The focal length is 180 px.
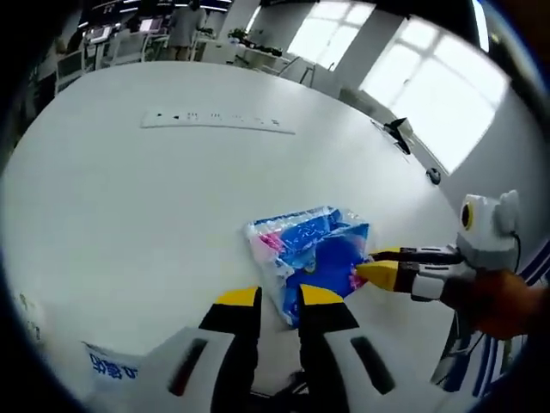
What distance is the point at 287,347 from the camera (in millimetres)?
119

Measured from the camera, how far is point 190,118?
255mm

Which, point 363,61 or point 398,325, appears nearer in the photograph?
point 398,325

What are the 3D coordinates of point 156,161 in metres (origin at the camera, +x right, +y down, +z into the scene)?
(-0.149, -0.054, 0.178)

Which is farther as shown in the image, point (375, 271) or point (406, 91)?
point (406, 91)

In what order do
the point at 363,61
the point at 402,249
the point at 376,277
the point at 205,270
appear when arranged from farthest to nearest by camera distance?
the point at 363,61 > the point at 402,249 > the point at 376,277 > the point at 205,270

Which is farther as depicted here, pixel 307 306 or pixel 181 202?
pixel 181 202

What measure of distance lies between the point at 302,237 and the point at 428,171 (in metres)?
1.549

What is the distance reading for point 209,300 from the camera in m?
0.122

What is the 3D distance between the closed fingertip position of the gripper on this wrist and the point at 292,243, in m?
0.057

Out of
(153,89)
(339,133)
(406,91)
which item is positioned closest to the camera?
(153,89)

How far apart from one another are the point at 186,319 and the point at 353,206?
0.276 metres

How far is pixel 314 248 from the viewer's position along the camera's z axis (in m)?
0.162

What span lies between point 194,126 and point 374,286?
350 millimetres

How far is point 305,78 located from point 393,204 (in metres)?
3.074

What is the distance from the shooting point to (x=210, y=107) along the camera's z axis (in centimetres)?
30.3

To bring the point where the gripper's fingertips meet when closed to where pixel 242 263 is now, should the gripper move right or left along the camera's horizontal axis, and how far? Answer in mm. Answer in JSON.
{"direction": "left", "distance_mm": 30}

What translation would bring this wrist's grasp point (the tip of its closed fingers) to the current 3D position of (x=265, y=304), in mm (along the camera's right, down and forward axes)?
(-9, 33, 14)

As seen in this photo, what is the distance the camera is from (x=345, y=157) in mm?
399

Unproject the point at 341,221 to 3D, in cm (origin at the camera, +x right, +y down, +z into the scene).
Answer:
(7.8, 1.9, 21.8)

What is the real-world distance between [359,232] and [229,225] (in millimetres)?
147

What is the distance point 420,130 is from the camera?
1.582 metres

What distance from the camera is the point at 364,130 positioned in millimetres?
739

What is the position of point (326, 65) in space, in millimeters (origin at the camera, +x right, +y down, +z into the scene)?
(867, -2613, 2553)

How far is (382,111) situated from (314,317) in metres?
2.635

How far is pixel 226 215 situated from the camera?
0.581ft

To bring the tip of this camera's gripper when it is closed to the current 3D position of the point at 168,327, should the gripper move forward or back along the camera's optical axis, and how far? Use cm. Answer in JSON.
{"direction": "back", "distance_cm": 3.0}
